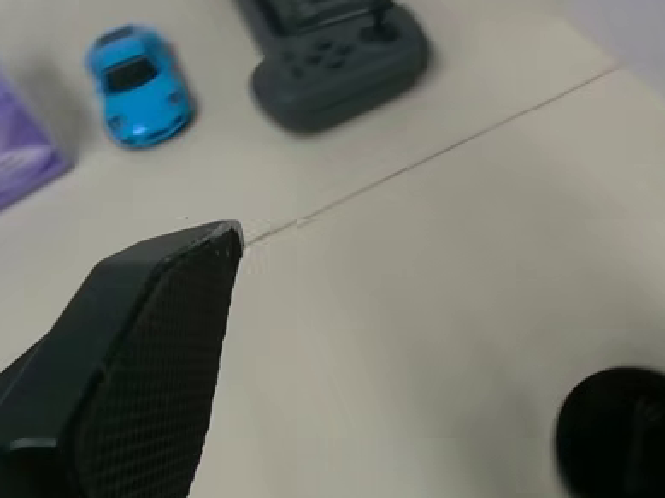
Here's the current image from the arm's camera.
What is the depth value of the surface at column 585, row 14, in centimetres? about 33.3 centimetres
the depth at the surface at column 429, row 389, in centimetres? about 24.6 centimetres
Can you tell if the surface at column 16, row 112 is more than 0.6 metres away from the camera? no
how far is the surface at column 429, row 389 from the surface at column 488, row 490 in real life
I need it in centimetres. about 4.1 centimetres
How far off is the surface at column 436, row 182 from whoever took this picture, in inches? about 12.1 inches
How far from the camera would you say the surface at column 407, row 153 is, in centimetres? about 32.2 centimetres
